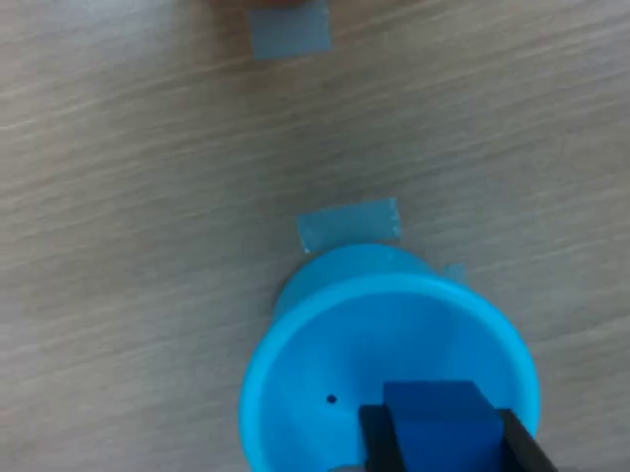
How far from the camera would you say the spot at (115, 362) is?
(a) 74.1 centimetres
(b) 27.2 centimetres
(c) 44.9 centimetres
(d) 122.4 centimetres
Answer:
(b)
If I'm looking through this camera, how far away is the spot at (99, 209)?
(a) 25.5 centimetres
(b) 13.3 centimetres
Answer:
(a)
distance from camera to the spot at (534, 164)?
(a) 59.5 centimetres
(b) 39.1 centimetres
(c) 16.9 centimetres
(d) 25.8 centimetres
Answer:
(d)
